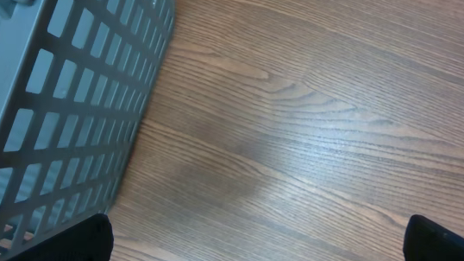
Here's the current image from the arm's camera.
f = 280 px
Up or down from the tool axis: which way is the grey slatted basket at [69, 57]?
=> up
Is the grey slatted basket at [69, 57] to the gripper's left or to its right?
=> left
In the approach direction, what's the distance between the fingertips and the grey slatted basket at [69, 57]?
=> 0.114 m
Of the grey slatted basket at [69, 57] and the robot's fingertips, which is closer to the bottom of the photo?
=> the robot's fingertips
